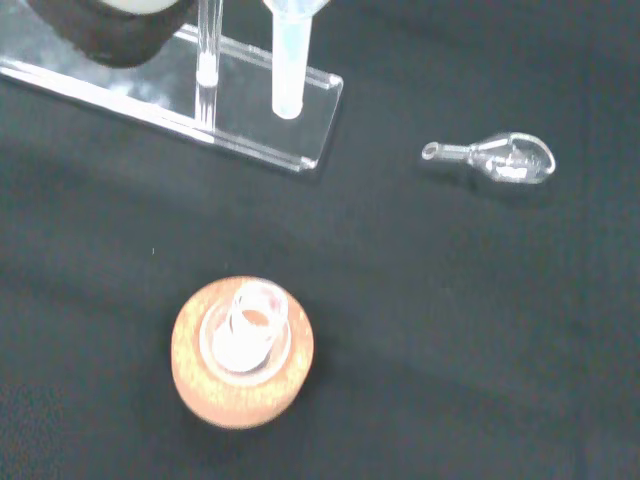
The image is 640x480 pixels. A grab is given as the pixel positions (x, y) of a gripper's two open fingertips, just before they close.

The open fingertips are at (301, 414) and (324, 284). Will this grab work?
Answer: No

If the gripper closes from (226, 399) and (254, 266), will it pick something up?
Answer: Yes

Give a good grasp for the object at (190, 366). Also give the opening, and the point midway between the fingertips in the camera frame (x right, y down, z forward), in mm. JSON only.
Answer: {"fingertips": [[161, 308], [315, 299]], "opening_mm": 85, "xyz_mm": [-45, 35, 337]}

